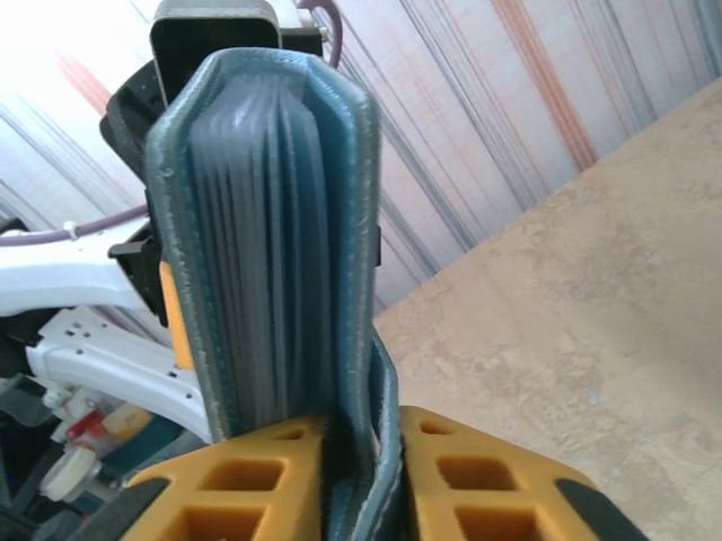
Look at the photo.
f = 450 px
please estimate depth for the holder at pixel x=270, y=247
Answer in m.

0.062 meters.

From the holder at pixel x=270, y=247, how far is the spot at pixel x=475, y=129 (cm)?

67.0 centimeters.

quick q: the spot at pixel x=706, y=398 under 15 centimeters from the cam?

No.

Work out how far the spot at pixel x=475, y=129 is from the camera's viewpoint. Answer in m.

0.670 meters.

